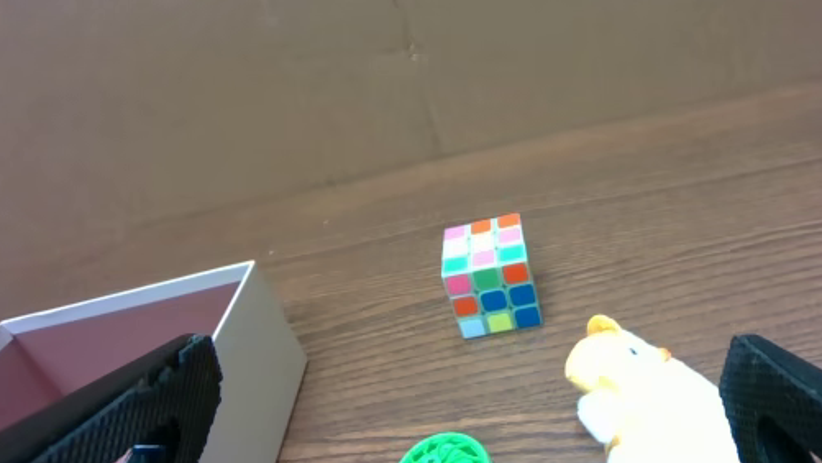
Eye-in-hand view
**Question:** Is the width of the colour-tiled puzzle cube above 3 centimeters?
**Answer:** yes

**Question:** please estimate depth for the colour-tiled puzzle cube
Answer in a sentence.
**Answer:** From the viewpoint of this photo, the colour-tiled puzzle cube is 34.0 centimeters away.

